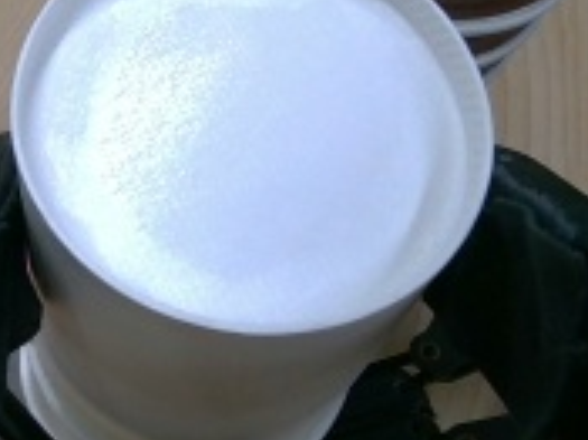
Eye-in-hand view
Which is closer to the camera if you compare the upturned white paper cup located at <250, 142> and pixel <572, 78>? the upturned white paper cup located at <250, 142>
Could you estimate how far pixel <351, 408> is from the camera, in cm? around 19.1 centimetres
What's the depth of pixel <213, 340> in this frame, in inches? around 3.0 inches
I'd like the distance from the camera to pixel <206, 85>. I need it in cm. around 8.7 centimetres
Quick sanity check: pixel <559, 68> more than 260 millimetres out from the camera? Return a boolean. true
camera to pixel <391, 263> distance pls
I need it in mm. around 84 millimetres
